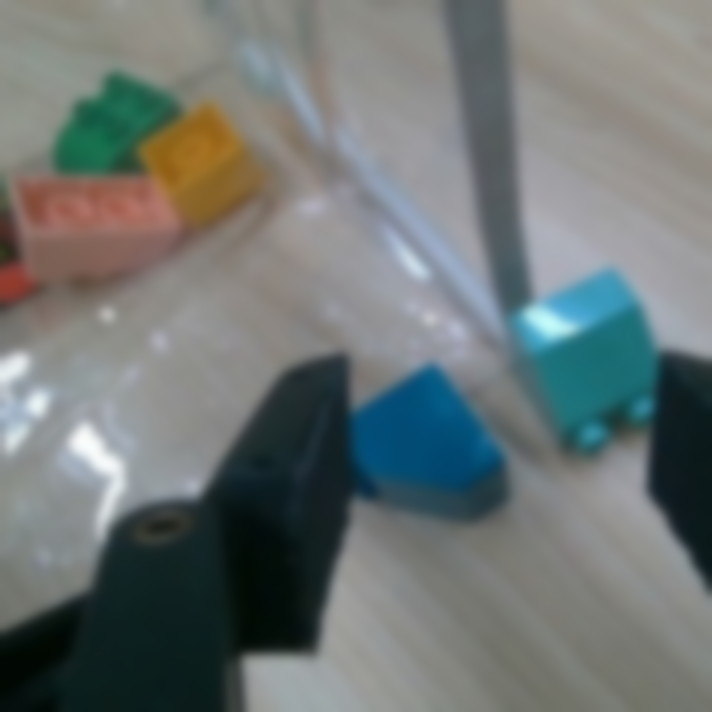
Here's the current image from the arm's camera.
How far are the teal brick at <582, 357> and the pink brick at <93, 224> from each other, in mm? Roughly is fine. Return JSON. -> {"value_mm": 167}
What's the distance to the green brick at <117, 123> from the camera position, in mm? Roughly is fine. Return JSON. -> {"value_mm": 234}
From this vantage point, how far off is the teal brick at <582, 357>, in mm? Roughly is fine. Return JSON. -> {"value_mm": 162}
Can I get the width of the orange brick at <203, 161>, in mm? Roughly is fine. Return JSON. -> {"value_mm": 31}
